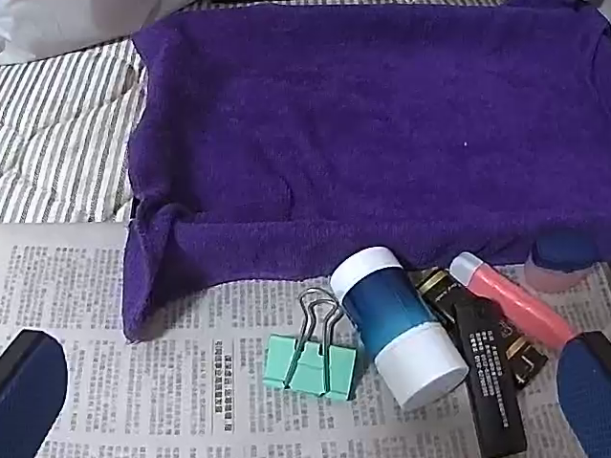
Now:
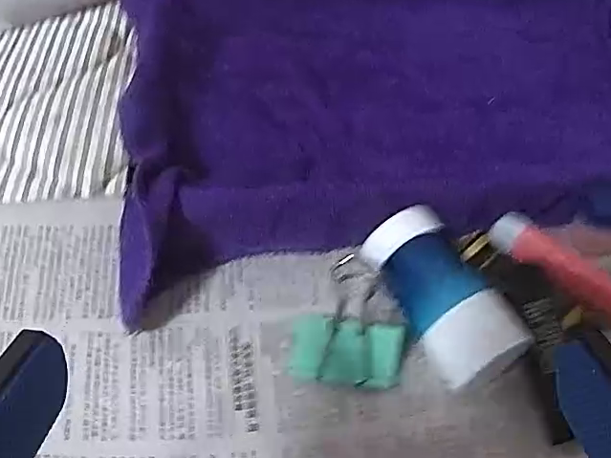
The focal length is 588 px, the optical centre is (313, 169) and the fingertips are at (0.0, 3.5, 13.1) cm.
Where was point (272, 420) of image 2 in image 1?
[245, 421]
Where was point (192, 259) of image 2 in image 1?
[185, 283]
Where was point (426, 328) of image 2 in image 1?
[377, 352]
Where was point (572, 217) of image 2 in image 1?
[525, 258]
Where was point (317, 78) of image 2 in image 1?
[310, 121]
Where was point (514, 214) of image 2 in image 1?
[467, 255]
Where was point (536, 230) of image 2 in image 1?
[489, 269]
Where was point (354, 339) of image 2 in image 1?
[316, 358]
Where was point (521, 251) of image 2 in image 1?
[476, 287]
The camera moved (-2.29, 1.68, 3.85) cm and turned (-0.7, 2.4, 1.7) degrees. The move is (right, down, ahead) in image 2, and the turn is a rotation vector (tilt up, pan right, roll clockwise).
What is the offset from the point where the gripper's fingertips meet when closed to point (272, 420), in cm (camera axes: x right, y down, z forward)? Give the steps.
In image 1: (245, 421)
Lens distortion: too large to triangulate
Depth ≈ 21.5 cm
Right of the camera ≈ -1.6 cm
Down from the camera ≈ 9.8 cm
Offset = (right, down, depth) − fingertips = (-1.6, 9.8, 21.5) − (0.0, 3.5, 13.1) = (-1.6, 6.3, 8.4) cm
Between the fingers? no
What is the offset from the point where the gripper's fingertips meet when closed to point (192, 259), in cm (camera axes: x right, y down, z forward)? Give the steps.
In image 1: (185, 283)
Lens distortion: too large to triangulate
Depth ≈ 25.4 cm
Right of the camera ≈ -5.4 cm
Down from the camera ≈ 4.0 cm
Offset = (right, down, depth) − fingertips = (-5.4, 4.0, 25.4) − (0.0, 3.5, 13.1) = (-5.4, 0.5, 12.3) cm
Between the fingers? no
